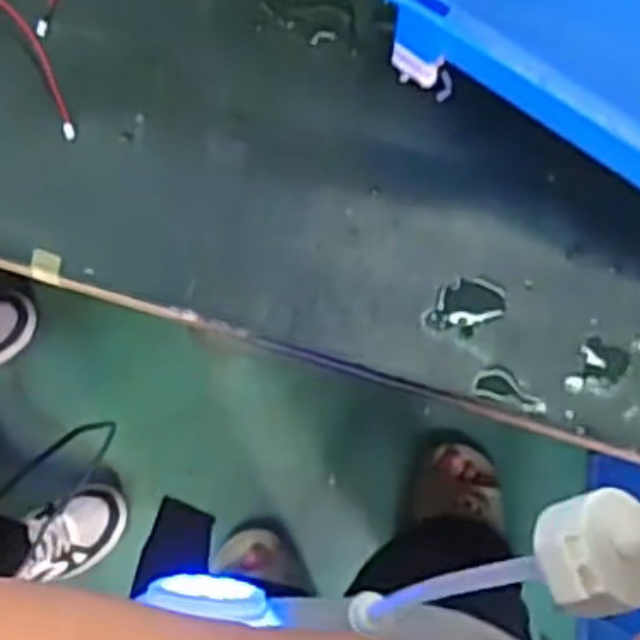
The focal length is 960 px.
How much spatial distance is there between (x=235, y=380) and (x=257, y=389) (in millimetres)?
33

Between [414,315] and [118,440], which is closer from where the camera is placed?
[414,315]

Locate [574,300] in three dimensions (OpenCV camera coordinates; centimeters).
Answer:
(13.7, -1.1, 53.4)

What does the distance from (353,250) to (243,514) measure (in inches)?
33.99

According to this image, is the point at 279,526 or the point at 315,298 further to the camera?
the point at 279,526

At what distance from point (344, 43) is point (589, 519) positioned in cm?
39.9

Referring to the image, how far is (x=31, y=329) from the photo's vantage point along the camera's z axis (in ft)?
4.179

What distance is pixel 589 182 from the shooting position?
54.4 cm

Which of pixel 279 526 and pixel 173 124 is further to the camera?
pixel 279 526

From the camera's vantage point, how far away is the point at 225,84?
1.810ft

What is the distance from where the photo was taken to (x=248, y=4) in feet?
1.840

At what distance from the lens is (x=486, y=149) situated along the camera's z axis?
1.816 feet

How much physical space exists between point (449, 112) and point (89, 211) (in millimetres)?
213

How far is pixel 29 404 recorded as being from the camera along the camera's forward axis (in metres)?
1.272

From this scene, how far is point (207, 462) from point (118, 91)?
832 mm

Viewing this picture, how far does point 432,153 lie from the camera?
1.809 feet

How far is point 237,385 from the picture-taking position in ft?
4.312

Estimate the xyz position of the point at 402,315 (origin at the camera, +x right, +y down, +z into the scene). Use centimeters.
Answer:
(4.5, -0.3, 53.2)

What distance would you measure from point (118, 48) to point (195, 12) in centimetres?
5.0

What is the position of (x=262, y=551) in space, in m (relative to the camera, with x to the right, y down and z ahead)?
(-0.076, 0.301, 1.258)

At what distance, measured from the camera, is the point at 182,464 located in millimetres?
1300
